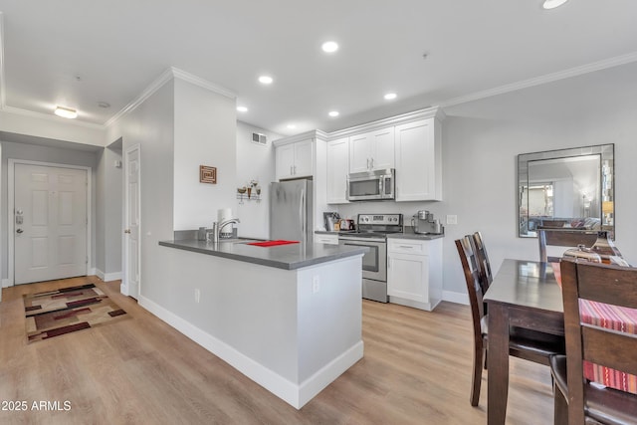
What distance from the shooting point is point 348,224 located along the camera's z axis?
180 inches

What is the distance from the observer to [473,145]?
354 centimetres

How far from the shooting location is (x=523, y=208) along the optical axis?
3.17 metres

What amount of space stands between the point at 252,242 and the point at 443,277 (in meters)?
2.60

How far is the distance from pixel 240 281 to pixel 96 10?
89.5 inches

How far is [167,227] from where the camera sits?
2977 millimetres

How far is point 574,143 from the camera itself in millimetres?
2924

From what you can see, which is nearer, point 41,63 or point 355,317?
point 355,317

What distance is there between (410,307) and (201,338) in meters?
2.41

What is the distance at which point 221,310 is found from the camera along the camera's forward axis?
88.8 inches

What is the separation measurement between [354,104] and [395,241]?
1.91m

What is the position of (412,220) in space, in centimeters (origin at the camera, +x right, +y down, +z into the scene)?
(135, 11, 399)

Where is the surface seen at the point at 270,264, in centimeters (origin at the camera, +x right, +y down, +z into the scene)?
(-30, 32, 174)

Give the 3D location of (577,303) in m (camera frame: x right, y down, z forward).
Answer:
(0.81, 0.28, 0.87)

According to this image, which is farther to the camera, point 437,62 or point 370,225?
point 370,225

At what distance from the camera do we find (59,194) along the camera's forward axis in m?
4.88

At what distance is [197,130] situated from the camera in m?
3.11

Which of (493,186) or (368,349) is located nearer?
(368,349)

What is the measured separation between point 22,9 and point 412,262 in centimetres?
419

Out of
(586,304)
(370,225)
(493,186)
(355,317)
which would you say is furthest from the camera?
(370,225)

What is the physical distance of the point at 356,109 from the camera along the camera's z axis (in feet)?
13.0

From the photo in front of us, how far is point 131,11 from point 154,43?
0.39m

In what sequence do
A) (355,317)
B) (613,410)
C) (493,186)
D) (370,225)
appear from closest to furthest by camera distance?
(613,410)
(355,317)
(493,186)
(370,225)
